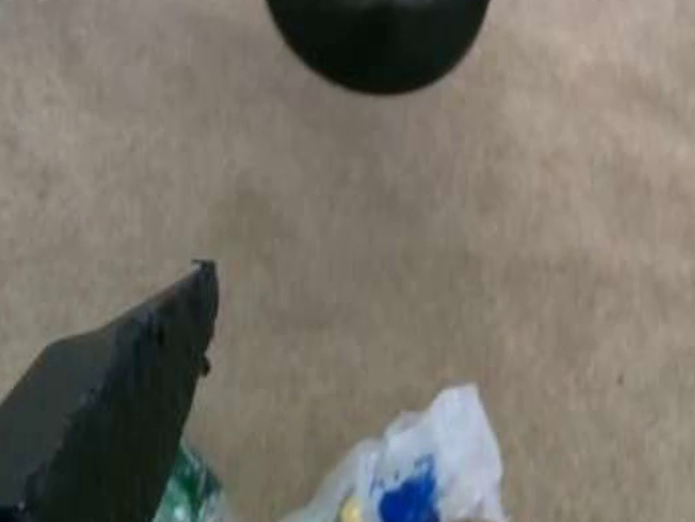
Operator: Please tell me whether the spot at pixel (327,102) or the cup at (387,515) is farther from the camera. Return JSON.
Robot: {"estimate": "spot at pixel (327,102)"}
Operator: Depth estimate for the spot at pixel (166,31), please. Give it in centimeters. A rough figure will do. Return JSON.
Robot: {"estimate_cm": 59}
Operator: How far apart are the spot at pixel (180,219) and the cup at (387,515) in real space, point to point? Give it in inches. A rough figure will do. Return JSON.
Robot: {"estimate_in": 9}
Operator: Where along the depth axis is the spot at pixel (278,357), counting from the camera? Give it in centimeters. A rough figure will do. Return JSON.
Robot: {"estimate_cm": 48}
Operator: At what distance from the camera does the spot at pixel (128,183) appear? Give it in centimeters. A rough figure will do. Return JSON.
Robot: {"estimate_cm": 52}
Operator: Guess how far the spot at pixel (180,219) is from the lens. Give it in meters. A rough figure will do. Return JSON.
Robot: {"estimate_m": 0.51}
